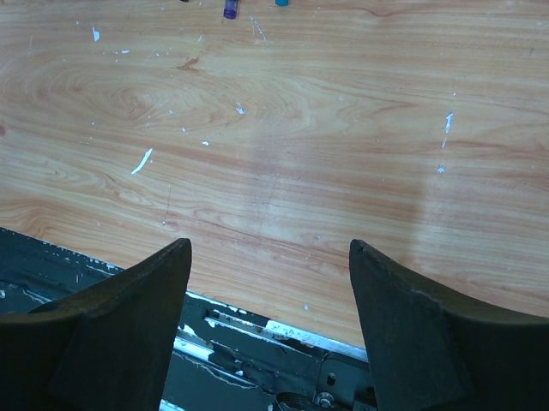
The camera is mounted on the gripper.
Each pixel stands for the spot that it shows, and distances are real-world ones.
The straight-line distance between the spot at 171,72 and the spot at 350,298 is 0.249 m.
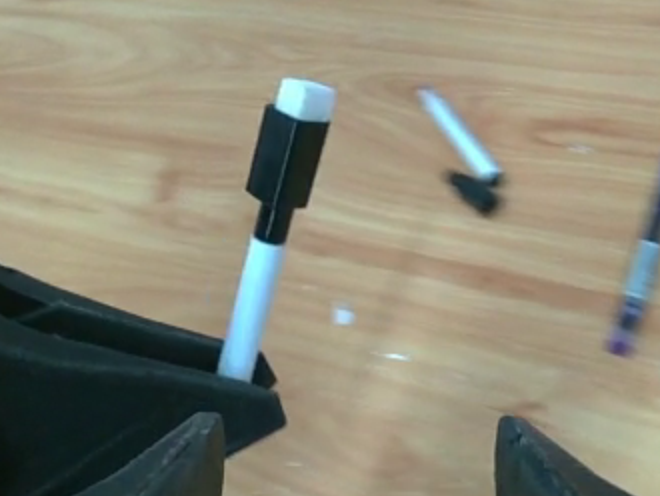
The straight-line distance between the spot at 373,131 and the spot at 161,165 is 0.152 m.
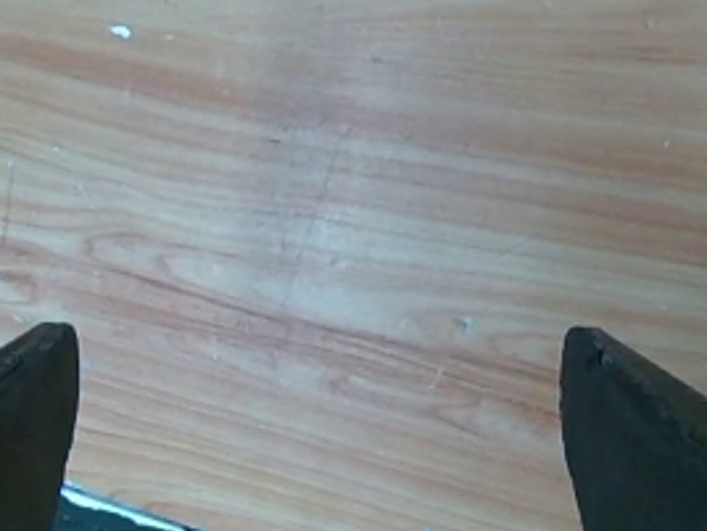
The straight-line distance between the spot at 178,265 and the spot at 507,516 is 0.113 m.
